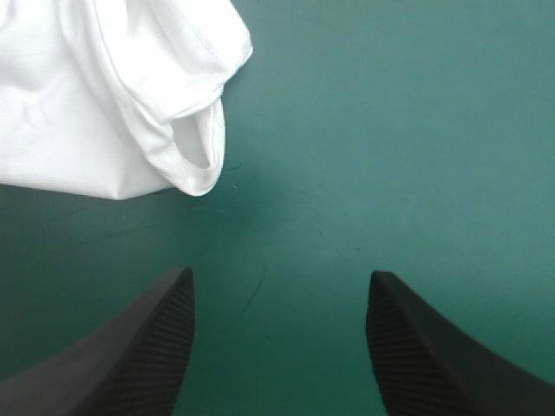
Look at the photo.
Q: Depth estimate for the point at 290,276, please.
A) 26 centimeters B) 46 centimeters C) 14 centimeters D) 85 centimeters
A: A) 26 centimeters
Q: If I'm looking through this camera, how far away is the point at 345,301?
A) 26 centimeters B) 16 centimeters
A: A) 26 centimeters
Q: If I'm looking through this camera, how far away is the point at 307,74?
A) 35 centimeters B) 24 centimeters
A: B) 24 centimeters
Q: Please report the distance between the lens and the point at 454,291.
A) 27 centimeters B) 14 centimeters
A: A) 27 centimeters
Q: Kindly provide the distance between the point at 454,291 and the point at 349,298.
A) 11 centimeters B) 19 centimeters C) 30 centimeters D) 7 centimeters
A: D) 7 centimeters
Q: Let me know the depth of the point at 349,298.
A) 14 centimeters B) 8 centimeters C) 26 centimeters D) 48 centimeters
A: C) 26 centimeters
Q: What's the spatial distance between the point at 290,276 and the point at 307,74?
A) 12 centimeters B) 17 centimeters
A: A) 12 centimeters
